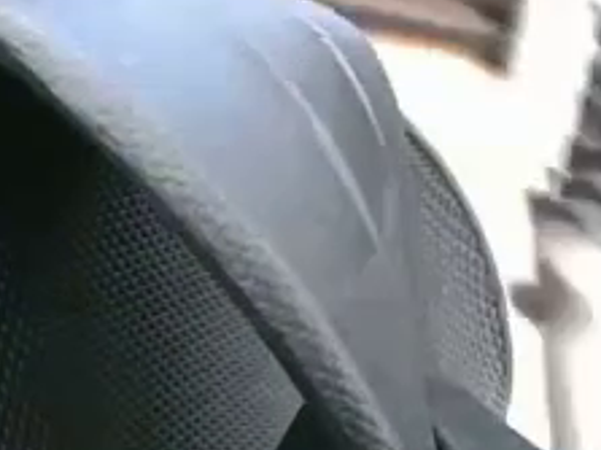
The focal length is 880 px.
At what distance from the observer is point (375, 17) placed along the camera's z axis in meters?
0.646

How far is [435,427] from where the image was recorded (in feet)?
0.284

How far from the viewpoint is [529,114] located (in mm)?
602

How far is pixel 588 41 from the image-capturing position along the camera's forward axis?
0.669 metres

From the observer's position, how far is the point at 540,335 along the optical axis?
0.531 metres

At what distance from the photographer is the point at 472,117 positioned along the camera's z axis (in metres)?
0.621

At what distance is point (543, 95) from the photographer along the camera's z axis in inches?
23.86
